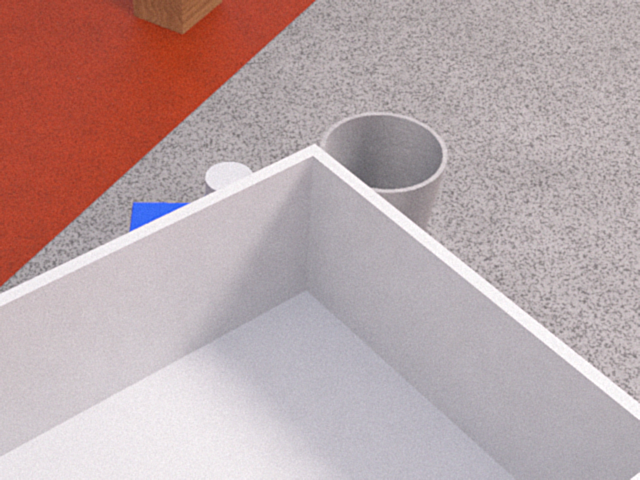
Compare pixel (x=135, y=404) with pixel (x=4, y=138): which one is closer to the camera? Pixel (x=135, y=404).
Quick one: pixel (x=434, y=224) or pixel (x=129, y=438), which is farther out from the camera? Pixel (x=434, y=224).
How far is pixel (x=12, y=309) from me, looking through this camera? Round it. 71 centimetres.
Could you estimate how far pixel (x=578, y=348) is from the camera? Round it. 86 centimetres.
camera to pixel (x=36, y=361) distance pls
Round it. 75 centimetres.
